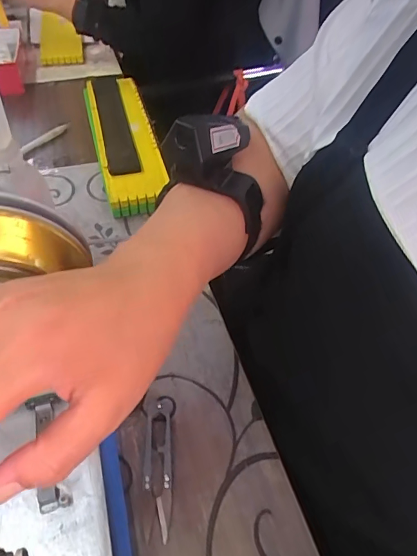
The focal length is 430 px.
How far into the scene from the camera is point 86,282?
0.693ft

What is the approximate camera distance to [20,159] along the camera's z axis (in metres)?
0.418

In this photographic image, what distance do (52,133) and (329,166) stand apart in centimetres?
47.7

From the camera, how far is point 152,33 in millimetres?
784

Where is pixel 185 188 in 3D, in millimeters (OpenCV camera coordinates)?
(-16, -63, 307)

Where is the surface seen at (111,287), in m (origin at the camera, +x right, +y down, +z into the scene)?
(-0.047, 0.005, 0.210)

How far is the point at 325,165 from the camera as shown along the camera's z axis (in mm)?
296

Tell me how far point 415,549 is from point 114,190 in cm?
44.7

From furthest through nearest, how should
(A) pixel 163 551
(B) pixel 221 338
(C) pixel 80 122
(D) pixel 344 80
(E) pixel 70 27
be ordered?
(E) pixel 70 27 > (C) pixel 80 122 > (B) pixel 221 338 > (A) pixel 163 551 > (D) pixel 344 80

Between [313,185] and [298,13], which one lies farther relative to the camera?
[298,13]

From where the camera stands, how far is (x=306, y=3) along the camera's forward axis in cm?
78.1

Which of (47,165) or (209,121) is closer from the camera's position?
(209,121)

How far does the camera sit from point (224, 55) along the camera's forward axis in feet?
3.000

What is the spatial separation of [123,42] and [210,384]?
2.132ft

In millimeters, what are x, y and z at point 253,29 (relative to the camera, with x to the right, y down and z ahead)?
(96, -529, 924)

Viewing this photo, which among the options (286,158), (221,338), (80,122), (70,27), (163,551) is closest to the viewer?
(163,551)

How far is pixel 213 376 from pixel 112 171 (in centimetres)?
29.8

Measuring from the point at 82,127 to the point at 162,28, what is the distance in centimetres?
28.0

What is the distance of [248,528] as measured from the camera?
0.312 m

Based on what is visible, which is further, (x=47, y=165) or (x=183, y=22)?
(x=183, y=22)

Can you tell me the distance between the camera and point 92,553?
0.926 ft

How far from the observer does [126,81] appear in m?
0.685

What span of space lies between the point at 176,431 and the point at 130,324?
0.606 ft
